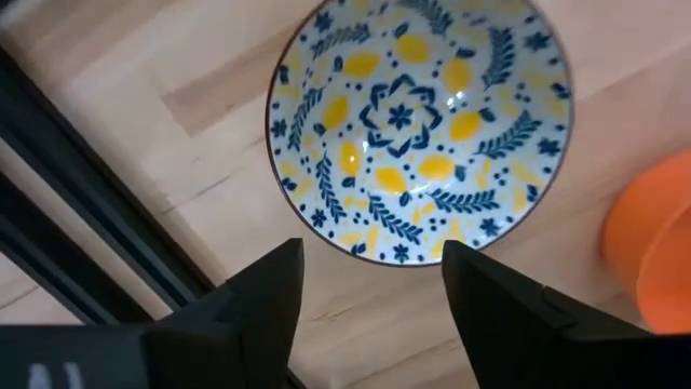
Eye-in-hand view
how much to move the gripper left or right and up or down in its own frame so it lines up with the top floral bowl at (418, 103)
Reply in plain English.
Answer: You'd move 2.5 cm to the right and 4.0 cm up.
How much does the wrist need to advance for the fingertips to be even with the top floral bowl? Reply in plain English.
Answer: Approximately 8.6 cm.
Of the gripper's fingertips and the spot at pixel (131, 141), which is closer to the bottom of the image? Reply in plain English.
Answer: The gripper's fingertips are closer to the bottom edge than the spot at pixel (131, 141).
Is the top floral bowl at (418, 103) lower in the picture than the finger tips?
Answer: No.
